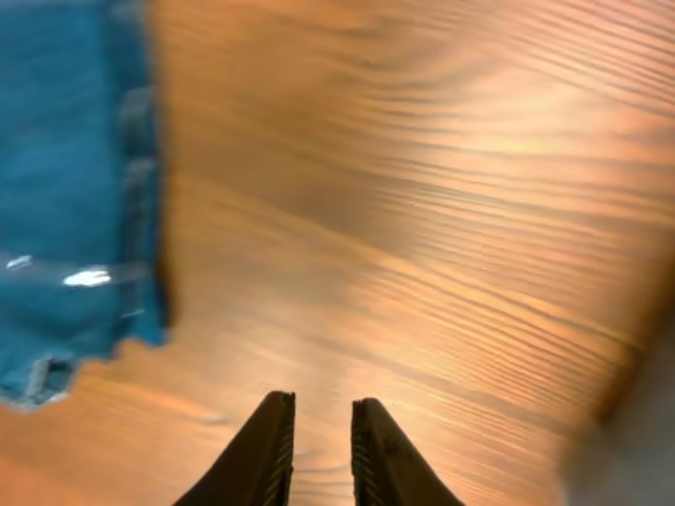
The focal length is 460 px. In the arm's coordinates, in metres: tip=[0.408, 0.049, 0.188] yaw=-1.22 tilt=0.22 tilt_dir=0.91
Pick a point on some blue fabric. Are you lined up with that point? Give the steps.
Blue fabric: at (17, 170)
Going straight down, the gripper lands at: (362, 224)
Gap right in the image: about -0.191 m
Gap up in the image: about 0.034 m
Image right, in the arm's axes = (cos(yaw), sin(yaw)) = (cos(-1.22), sin(-1.22)) = (0.344, -0.939)
Image up, in the arm's axes = (-sin(yaw), cos(yaw)) = (0.939, 0.344)
Move = gap right * image right + gap up * image up = -0.191 * (0.344, -0.939) + 0.034 * (0.939, 0.344) = (-0.034, 0.191) m
Target = tip + move = (0.408, 0.049) + (-0.034, 0.191) = (0.374, 0.240) m
Length of the move = sqrt((-0.034)^2 + 0.191^2) = 0.194 m
Lined up (within 0.02 m)? 0.194 >= 0.02, so no
